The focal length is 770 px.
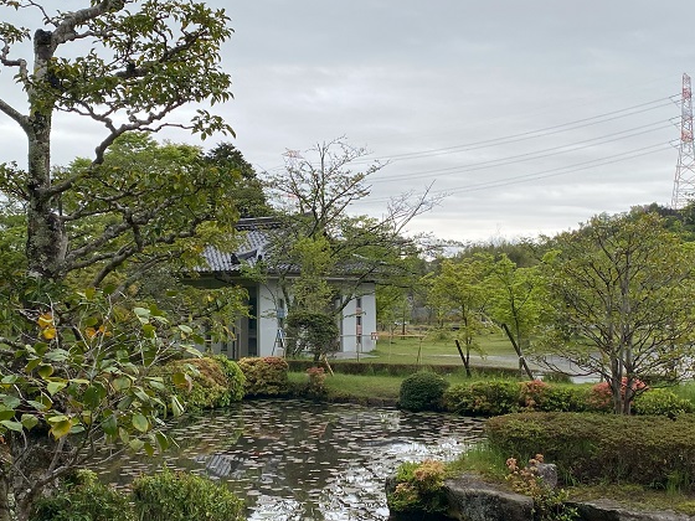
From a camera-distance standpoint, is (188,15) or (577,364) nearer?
(188,15)

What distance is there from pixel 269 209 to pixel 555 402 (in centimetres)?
1607

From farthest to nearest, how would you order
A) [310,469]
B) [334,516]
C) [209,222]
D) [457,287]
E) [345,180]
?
1. [345,180]
2. [457,287]
3. [310,469]
4. [334,516]
5. [209,222]

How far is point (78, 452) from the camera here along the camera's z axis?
335cm

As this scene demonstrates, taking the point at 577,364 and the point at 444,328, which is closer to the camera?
the point at 577,364

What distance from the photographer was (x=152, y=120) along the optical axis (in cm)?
666

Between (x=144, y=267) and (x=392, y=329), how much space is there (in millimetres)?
34933

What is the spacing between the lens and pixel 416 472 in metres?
9.17

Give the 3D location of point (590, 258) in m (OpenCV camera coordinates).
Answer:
(3.74, -0.02, 12.02)

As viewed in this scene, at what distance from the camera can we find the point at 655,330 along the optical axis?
11.7 meters

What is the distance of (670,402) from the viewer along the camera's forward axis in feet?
46.6

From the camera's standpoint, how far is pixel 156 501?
6028mm

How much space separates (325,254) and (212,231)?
669 inches

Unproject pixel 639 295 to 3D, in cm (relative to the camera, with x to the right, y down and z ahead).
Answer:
(437, 53, 1166)

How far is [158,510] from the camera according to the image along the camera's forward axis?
6035 millimetres

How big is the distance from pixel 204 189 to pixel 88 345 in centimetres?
310

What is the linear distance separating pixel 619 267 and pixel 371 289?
1719 cm

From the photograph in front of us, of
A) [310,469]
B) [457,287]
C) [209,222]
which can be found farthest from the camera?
[457,287]

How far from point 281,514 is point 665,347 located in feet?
21.4

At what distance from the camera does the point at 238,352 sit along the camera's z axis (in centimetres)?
2574

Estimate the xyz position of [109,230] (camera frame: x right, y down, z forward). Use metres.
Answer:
(-1.94, -0.25, 6.27)

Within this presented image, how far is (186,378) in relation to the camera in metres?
3.00

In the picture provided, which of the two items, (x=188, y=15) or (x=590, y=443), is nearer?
(x=188, y=15)
